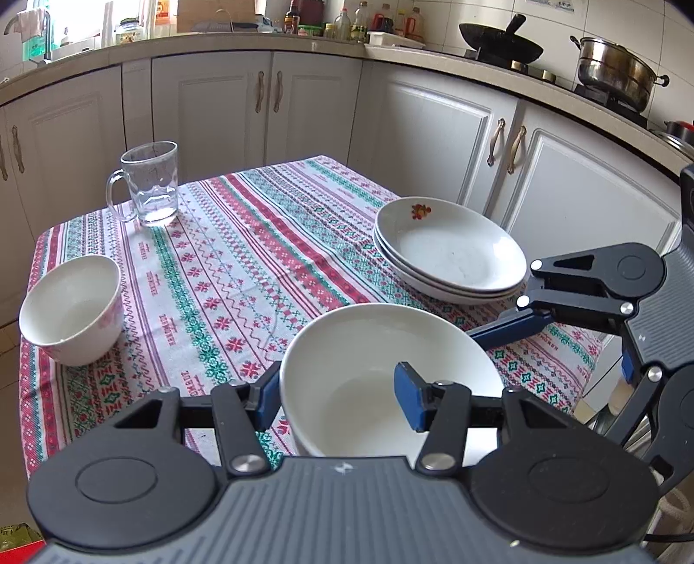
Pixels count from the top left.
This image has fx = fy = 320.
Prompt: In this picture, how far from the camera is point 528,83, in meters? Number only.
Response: 0.562

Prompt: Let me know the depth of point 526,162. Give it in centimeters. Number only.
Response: 71.1

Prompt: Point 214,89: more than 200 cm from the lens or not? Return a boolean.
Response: False

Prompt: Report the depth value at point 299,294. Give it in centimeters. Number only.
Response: 31.2

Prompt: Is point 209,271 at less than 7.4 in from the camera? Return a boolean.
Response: False

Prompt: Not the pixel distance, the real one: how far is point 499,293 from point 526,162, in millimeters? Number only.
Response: 642

